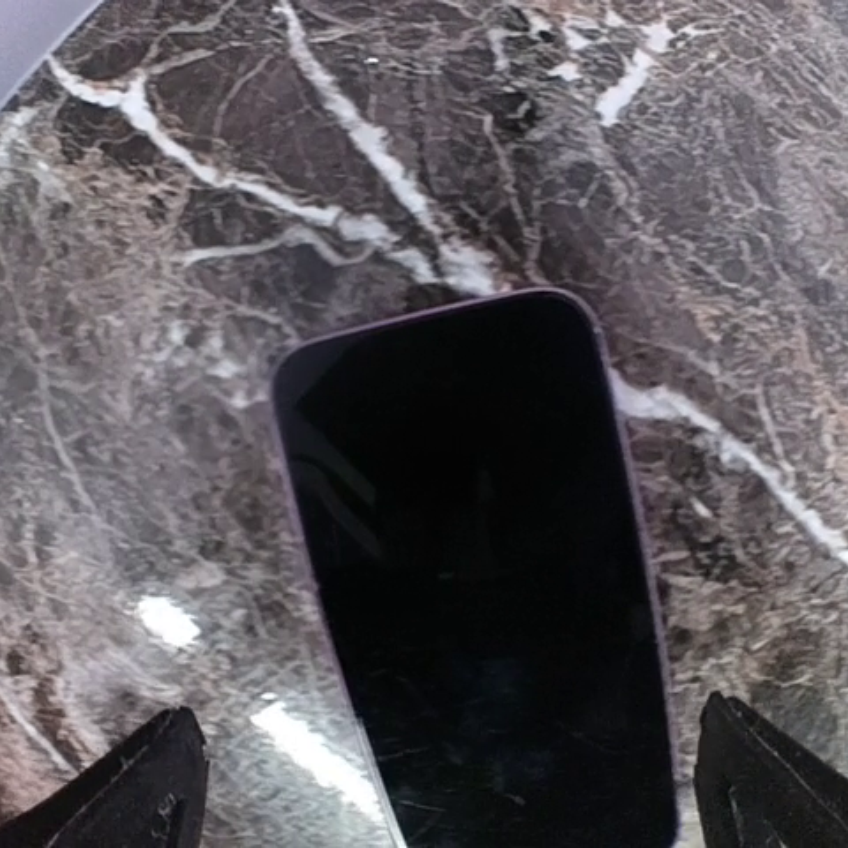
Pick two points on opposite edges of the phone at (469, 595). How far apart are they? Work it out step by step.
Real size ≈ 7.2 cm
Edges: (329, 627), (642, 557)
Apparent size = √((642 − 329)² + (627 − 557)²) = 321 px
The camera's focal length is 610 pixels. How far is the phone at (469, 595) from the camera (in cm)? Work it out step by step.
Distance from the camera = focal length × real size ÷ apparent size = 610 × 7.2 ÷ 321 = 13.7 cm
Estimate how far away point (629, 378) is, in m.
0.13
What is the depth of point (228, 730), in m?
0.13
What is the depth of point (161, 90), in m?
0.13
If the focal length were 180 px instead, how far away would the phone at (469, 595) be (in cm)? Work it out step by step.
Distance from the camera = focal length × real size ÷ apparent size = 180 × 7.2 ÷ 321 = 4.0 cm
